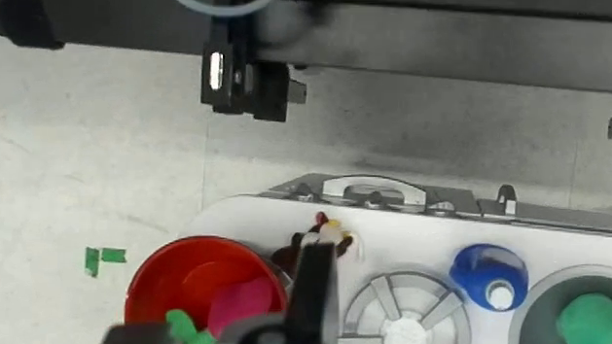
<question>How far back from the lens is the spot at <306, 173> (meters)? Reply in plain English.</question>
<answer>In this image, the depth of the spot at <306, 173> is roughly 1.22 meters.</answer>
<question>How far back from the lens is the spot at <228, 175> (meters)? Reply in plain English.</question>
<answer>In this image, the depth of the spot at <228, 175> is roughly 1.24 meters.</answer>
<question>How far back from the lens is the spot at <243, 235> (meters)? Reply in plain English.</question>
<answer>In this image, the depth of the spot at <243, 235> is roughly 0.77 meters.</answer>
